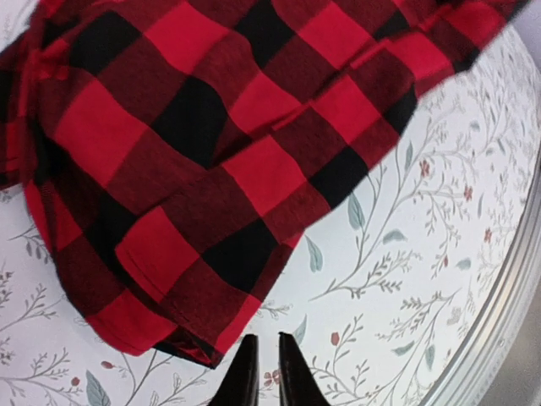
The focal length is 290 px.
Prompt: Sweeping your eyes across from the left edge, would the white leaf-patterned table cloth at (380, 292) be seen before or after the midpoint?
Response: after

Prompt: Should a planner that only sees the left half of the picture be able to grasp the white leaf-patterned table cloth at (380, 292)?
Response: no

